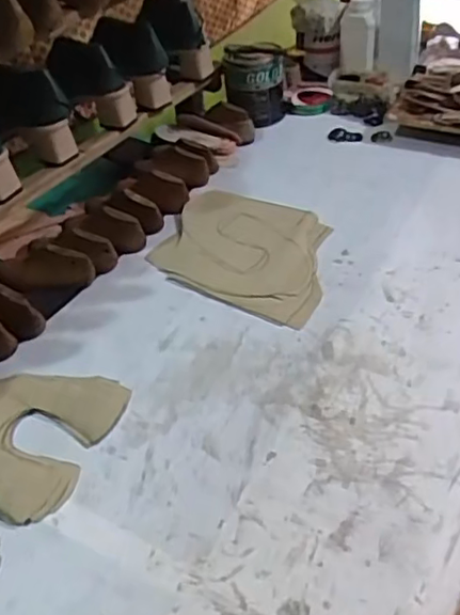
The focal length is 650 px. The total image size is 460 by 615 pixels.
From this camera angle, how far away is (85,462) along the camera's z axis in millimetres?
694

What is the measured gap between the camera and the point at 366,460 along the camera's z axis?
65.9 centimetres

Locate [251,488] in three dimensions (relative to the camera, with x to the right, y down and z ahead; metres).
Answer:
(0.022, 0.175, 0.651)

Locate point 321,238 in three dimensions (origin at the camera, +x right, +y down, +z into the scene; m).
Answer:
(0.133, -0.100, 0.922)

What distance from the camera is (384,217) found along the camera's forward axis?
93.6 cm

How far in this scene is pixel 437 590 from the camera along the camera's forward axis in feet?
1.847

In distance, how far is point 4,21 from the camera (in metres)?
0.757

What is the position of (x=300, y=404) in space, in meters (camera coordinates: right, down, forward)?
(0.078, 0.105, 0.720)

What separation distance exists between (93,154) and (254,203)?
0.846ft

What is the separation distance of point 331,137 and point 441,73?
233mm

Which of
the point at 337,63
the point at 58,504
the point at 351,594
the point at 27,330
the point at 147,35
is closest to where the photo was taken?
the point at 351,594

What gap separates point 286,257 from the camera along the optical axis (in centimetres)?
88.8

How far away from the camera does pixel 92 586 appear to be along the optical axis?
0.598 metres

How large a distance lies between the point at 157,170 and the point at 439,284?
456 millimetres

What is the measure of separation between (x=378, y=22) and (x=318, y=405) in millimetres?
902

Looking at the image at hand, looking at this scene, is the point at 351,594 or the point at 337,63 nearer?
the point at 351,594

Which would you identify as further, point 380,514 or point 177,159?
point 177,159

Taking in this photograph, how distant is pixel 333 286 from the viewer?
0.853 metres

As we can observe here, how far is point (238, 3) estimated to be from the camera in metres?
1.717

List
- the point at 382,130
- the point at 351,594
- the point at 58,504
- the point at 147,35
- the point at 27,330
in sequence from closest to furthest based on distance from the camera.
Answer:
the point at 351,594 → the point at 58,504 → the point at 27,330 → the point at 147,35 → the point at 382,130

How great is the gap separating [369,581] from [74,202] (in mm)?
968

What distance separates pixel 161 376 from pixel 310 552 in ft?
0.865

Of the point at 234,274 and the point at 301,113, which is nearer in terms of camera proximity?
the point at 234,274
